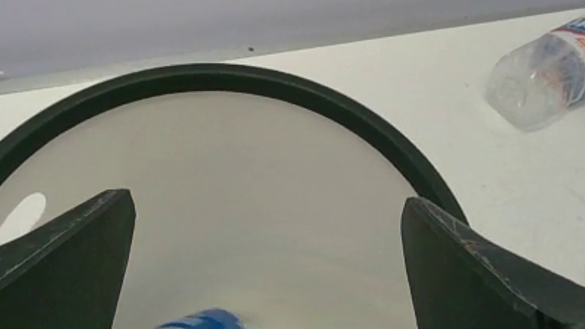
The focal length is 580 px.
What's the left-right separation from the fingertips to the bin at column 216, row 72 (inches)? 1.0 inches to the left
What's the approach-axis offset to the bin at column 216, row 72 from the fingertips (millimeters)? approx. 101 millimeters
